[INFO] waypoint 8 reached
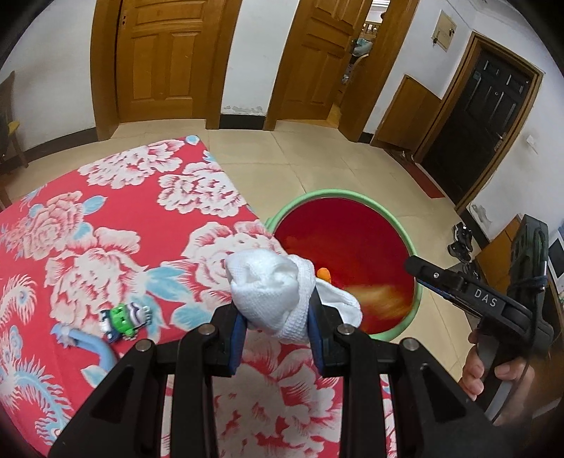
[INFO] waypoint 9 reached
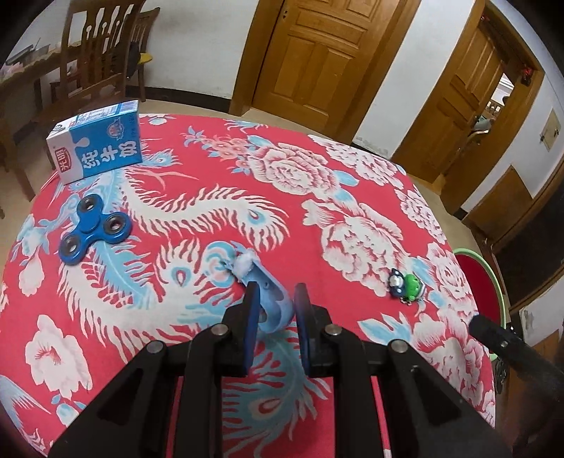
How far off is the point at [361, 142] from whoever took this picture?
149.4cm
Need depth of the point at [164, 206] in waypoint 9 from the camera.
17.1cm
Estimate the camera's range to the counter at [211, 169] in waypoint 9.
21.6cm
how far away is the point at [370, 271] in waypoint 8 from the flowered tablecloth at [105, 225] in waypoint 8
44.0cm
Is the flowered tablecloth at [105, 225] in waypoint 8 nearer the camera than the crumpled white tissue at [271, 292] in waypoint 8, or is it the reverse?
the crumpled white tissue
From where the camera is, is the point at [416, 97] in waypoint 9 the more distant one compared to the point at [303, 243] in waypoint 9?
yes
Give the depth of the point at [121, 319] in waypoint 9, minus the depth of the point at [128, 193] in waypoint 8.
-11.5cm
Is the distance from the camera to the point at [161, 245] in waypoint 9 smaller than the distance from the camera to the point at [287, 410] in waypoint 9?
no
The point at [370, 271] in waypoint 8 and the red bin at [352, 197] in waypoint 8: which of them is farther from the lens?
the point at [370, 271] in waypoint 8
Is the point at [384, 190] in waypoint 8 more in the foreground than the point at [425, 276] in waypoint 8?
no
